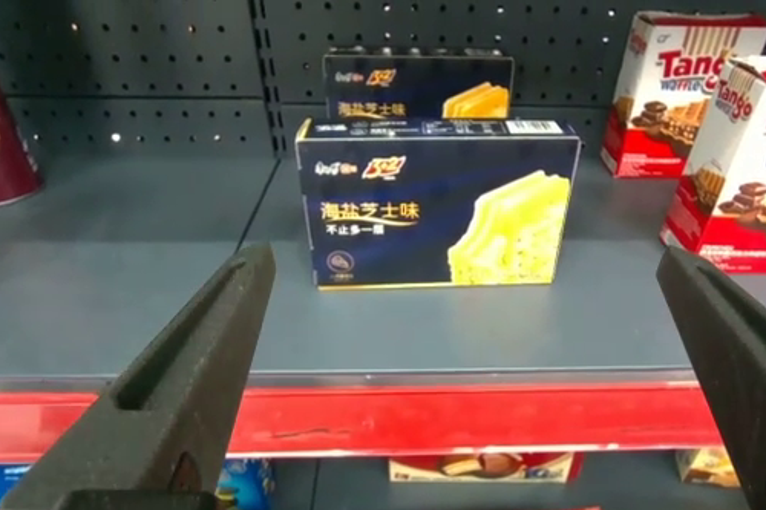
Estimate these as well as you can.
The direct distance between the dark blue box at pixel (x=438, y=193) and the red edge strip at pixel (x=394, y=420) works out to 5.0 inches.
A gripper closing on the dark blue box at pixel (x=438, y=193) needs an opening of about 4.1 inches.
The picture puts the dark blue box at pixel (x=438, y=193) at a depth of 11.3 inches.
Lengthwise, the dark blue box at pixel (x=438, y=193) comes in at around 6.1 inches.
